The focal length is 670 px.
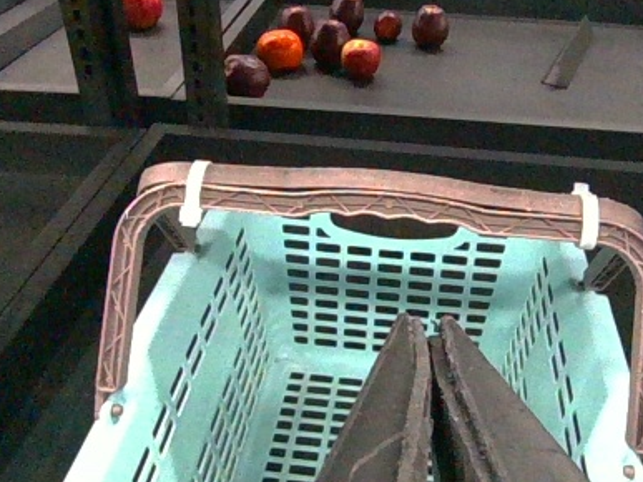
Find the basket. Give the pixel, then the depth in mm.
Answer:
(208, 336), 482 mm

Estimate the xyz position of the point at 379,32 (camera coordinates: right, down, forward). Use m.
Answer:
(0.127, -0.455, 1.417)

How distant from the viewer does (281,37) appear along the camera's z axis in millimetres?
1236

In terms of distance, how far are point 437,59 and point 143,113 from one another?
64.0cm

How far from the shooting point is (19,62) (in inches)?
52.84

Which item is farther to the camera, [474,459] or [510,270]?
[510,270]

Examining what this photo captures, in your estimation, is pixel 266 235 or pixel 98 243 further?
pixel 98 243

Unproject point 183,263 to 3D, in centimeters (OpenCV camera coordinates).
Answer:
(-9.1, 1.4, 44.9)

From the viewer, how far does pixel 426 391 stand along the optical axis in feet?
0.275

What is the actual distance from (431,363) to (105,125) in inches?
36.33

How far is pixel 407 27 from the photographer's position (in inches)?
59.18

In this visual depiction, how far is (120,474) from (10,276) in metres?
0.373

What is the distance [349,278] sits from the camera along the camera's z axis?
0.593 m

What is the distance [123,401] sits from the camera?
1.209 feet

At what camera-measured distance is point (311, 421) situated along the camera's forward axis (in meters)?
0.589

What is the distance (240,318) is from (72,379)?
19.9 centimetres

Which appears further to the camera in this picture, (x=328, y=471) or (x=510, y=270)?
(x=510, y=270)

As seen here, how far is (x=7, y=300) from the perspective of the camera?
25.01 inches
